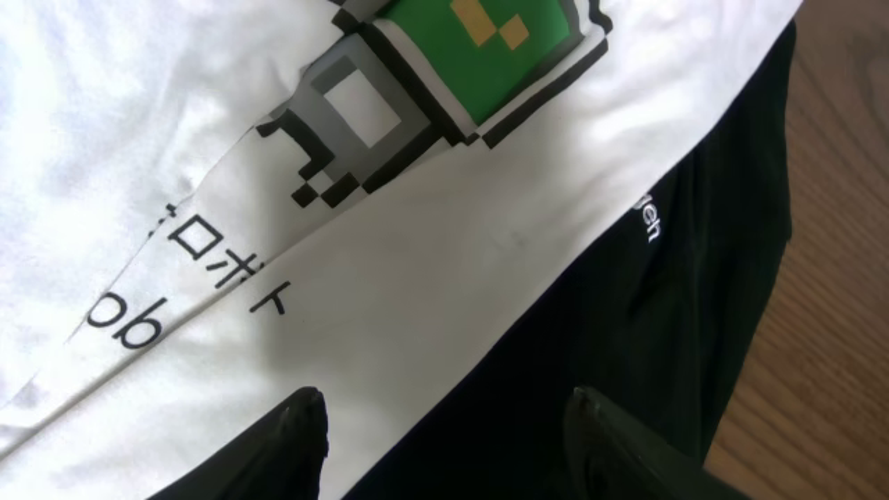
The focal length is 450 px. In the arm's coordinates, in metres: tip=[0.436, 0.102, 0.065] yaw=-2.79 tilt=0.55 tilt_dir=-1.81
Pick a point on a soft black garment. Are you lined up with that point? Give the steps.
Soft black garment: at (636, 328)
Spot straight below the gripper: (390, 351)
Offset right in the picture ≈ 0.099 m
Offset up in the picture ≈ 0.003 m
Picture right, in the arm's axes = (cos(yaw), sin(yaw)) = (cos(-2.79), sin(-2.79)) = (-0.939, -0.344)
Picture up, in the arm's axes = (-sin(yaw), cos(yaw)) = (0.344, -0.939)
Move = offset right * picture right + offset up * picture up = 0.099 * (-0.939, -0.344) + 0.003 * (0.344, -0.939) = (-0.092, -0.037) m
New position = tip + move = (0.436, 0.102) + (-0.092, -0.037) = (0.344, 0.065) m
Distance to move = sqrt((-0.092)^2 + (-0.037)^2) = 0.099 m
Lined up (within 0.02 m)? 0.099 >= 0.02, so no
